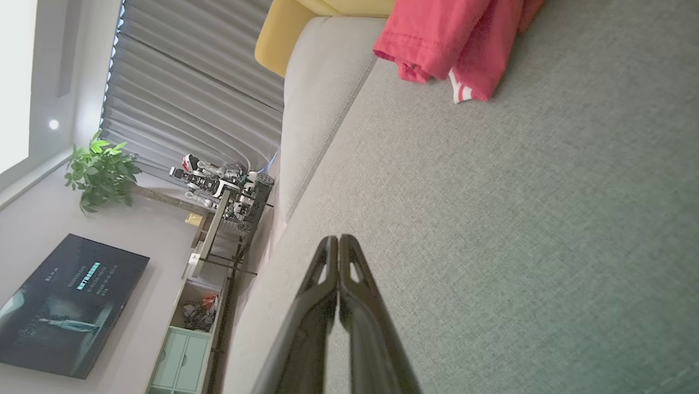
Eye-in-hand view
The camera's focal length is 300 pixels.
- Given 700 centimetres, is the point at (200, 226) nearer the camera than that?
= yes
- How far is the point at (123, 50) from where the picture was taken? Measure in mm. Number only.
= 3217
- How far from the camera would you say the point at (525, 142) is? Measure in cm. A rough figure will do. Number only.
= 17
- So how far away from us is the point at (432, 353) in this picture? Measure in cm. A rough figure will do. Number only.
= 18
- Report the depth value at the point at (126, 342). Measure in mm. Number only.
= 2181
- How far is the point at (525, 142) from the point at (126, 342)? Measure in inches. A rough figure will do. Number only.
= 117
